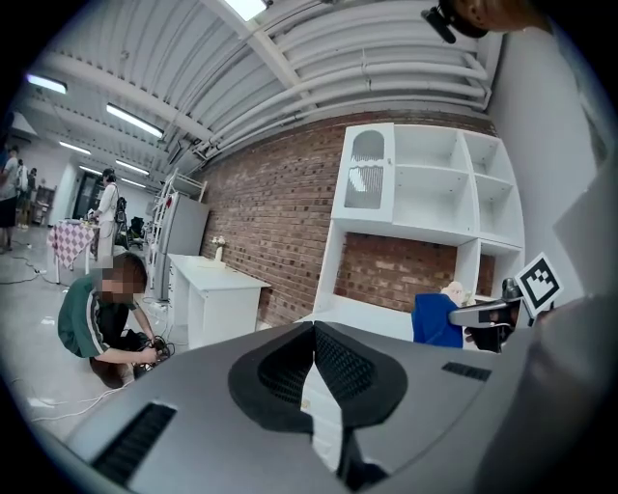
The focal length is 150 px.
Relative to the camera, the blue cloth located at <437, 320> sits at a depth of 20cm.
The depth at point <312, 205> is 118cm.
Measured from the camera, point <369, 131> is 71cm away.
